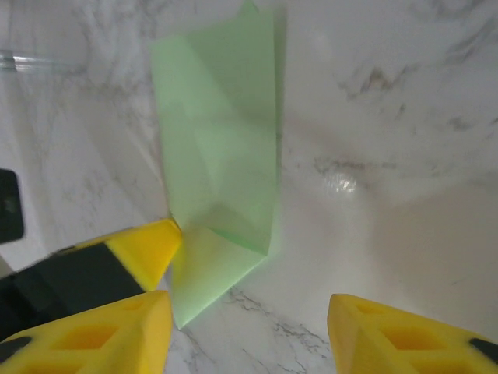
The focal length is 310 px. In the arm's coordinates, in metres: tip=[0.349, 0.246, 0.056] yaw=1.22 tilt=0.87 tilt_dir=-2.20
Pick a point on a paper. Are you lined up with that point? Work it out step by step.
Paper: pixel (222, 156)
Going straight down, the gripper lands at: (329, 267)
Error right in the picture ≈ -0.065 m
Error up in the picture ≈ 0.039 m
Picture right, in the arm's axes = (cos(yaw), sin(yaw)) = (cos(1.22), sin(1.22)) = (0.344, 0.939)
Picture up, in the arm's axes = (-sin(yaw), cos(yaw)) = (-0.939, 0.344)
Move = error right * picture right + error up * picture up = -0.065 * (0.344, 0.939) + 0.039 * (-0.939, 0.344) = (-0.059, -0.048) m
Goal = tip + move = (0.349, 0.246) + (-0.059, -0.048) = (0.290, 0.198) m
Distance to move = sqrt((-0.059)^2 + (-0.048)^2) = 0.076 m
Lined up (within 0.02 m)? 0.076 >= 0.02, so no
